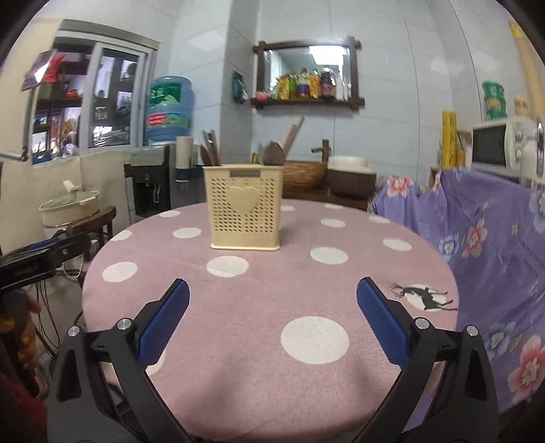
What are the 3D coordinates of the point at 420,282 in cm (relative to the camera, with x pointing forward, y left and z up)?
(26.8, -24.0, -10.1)

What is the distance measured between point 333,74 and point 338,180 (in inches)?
30.38

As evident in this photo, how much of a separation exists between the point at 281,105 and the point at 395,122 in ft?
2.57

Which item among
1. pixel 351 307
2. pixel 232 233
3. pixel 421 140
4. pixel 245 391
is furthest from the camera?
pixel 421 140

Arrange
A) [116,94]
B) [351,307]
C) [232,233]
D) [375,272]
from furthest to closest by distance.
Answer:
[116,94] > [232,233] > [375,272] > [351,307]

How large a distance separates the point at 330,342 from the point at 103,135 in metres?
1.40

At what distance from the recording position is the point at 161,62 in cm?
100.1

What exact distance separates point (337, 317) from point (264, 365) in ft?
0.35

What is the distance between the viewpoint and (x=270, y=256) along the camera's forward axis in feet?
1.22

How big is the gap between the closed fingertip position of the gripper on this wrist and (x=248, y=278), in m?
0.18

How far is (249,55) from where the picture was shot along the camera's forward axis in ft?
3.85

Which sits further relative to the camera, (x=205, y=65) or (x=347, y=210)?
(x=205, y=65)

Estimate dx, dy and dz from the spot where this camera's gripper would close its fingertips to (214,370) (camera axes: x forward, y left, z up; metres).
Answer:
(0.016, 0.053, -0.096)

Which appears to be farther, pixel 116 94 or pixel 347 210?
pixel 116 94

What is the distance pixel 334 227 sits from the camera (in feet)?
1.72

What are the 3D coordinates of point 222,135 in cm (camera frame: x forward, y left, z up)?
(111.7, 28.8, 49.0)

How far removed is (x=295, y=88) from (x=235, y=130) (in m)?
0.49

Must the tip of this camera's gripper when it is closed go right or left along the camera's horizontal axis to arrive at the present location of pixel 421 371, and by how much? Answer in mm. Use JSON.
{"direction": "right", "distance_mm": 44}

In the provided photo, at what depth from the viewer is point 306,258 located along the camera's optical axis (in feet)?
1.19

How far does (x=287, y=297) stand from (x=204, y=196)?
1095 mm

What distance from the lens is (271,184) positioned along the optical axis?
35.3 centimetres

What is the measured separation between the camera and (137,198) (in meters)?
1.06

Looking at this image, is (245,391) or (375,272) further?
(375,272)

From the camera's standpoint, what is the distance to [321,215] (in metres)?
0.62

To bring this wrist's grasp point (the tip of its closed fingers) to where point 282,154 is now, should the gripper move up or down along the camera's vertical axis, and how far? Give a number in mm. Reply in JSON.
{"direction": "up", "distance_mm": 146}

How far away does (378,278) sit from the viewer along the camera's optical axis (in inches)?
11.47

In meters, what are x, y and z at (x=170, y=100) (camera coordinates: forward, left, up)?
(0.898, 0.554, 0.645)
